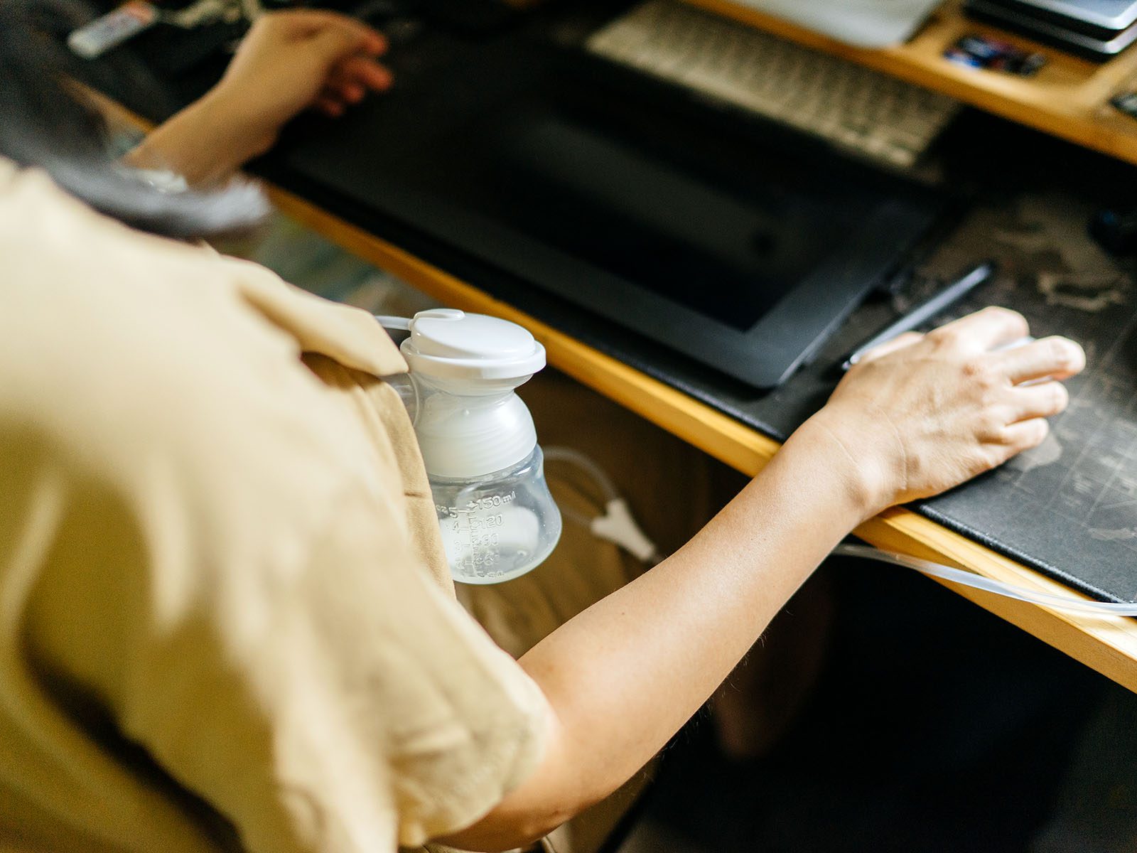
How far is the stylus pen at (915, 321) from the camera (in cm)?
72.3
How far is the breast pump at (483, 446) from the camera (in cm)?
54.4
